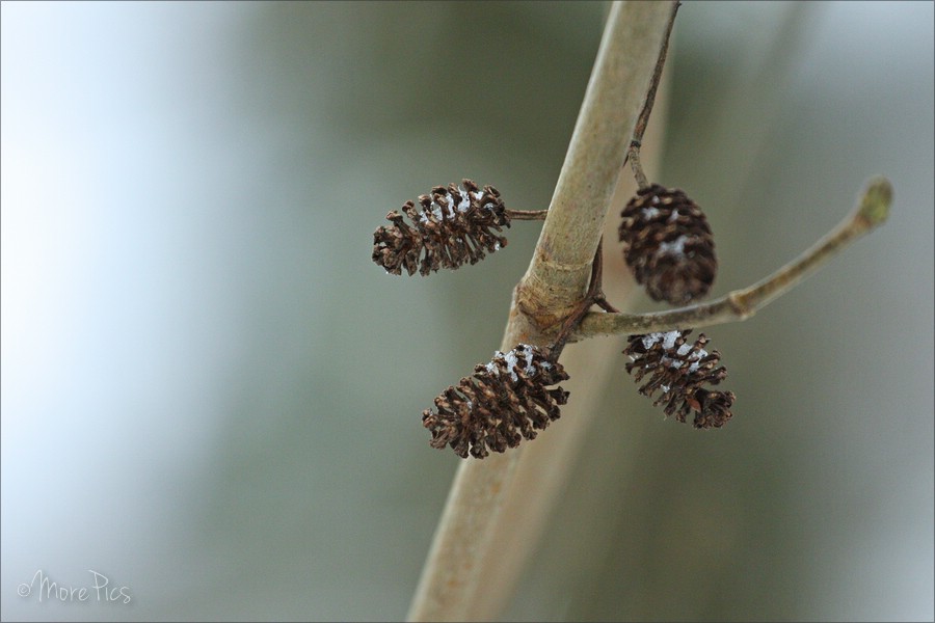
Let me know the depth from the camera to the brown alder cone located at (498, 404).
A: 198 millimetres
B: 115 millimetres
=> B
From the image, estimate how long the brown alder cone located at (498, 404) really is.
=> 16 millimetres
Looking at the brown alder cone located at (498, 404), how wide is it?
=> 9 millimetres
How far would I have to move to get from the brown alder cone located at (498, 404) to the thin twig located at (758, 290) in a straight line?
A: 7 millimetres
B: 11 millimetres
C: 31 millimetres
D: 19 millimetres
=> C
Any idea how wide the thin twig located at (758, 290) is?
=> 2 millimetres
